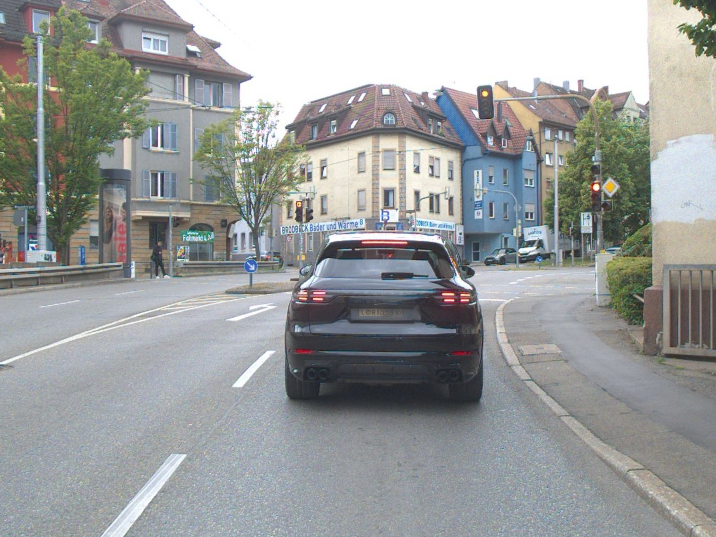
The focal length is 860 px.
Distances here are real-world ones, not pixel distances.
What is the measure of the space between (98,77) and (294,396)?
1083 inches

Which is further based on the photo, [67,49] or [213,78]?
[213,78]

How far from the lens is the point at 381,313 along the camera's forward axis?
7.74 metres

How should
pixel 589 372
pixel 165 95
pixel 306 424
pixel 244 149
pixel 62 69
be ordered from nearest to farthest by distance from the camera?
pixel 306 424 < pixel 589 372 < pixel 62 69 < pixel 244 149 < pixel 165 95

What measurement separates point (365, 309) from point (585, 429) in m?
2.15

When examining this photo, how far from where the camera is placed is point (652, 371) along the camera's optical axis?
980 centimetres

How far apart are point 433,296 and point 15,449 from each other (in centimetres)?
364

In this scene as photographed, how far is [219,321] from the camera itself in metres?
16.7

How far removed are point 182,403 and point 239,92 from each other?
57284 millimetres

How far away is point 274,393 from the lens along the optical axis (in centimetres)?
911

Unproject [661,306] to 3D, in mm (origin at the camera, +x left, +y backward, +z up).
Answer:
(-3950, -11097, -475)

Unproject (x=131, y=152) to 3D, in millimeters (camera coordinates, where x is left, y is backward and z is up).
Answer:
(15409, -58475, 7553)

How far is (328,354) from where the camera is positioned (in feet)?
25.8

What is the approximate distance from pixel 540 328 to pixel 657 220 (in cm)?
345

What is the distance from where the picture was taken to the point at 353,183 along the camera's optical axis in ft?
251

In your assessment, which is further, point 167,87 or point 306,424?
point 167,87

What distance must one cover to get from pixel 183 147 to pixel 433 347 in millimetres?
54523

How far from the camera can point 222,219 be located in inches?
2463

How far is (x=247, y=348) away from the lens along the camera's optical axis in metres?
12.6

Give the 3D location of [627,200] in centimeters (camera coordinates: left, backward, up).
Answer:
(-2153, -6779, 513)

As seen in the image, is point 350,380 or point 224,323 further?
point 224,323

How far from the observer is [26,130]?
34.8 m

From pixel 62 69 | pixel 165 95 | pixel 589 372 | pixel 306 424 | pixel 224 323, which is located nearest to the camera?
pixel 306 424
